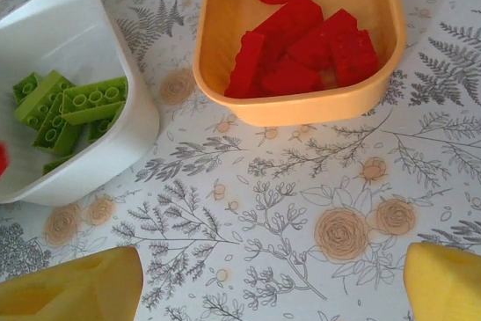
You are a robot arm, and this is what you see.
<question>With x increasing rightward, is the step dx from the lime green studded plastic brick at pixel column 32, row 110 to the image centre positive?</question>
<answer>yes</answer>
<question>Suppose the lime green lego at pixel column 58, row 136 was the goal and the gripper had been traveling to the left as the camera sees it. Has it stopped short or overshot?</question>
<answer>stopped short</answer>
